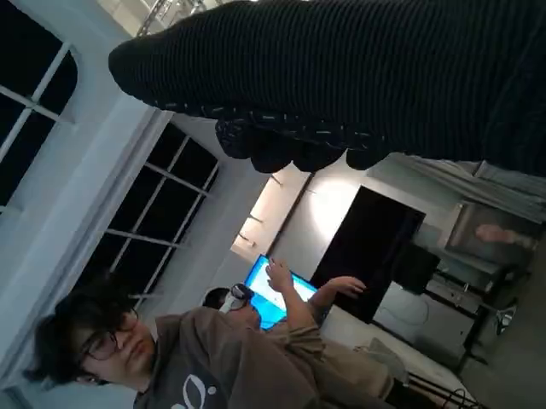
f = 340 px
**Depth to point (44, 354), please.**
Around 620 millimeters.

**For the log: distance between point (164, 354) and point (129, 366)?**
Estimated: 71 millimeters.

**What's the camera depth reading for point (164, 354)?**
651 millimeters from the camera.

